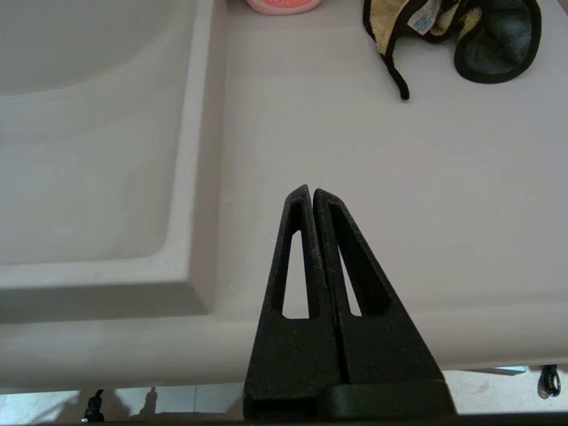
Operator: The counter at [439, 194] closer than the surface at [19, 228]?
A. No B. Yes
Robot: B
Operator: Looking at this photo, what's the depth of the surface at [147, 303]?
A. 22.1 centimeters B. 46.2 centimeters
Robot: A
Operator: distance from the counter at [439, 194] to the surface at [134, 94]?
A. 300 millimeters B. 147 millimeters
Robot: A
